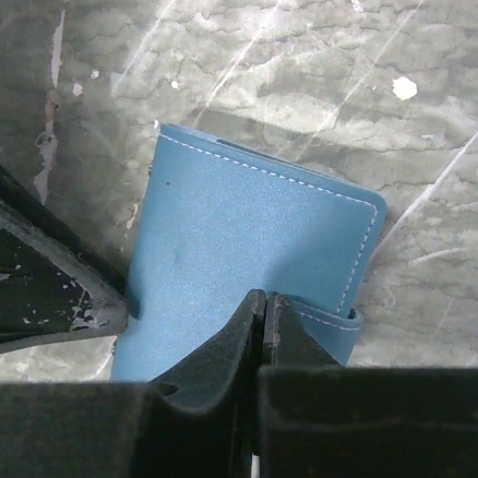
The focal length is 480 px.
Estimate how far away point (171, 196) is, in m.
0.156
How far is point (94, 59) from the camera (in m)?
0.161
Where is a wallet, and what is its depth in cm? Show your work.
Pixel: (255, 225)
Edges: (135, 250), (355, 298)
Apparent size = √((355 - 135)² + (298 - 250)²) = 225 px
Physical size ≈ 7.8 cm
Distance = focal length × physical size / apparent size = 480 × 7.8 / 225 = 16.6 cm
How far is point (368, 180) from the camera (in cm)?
16.0
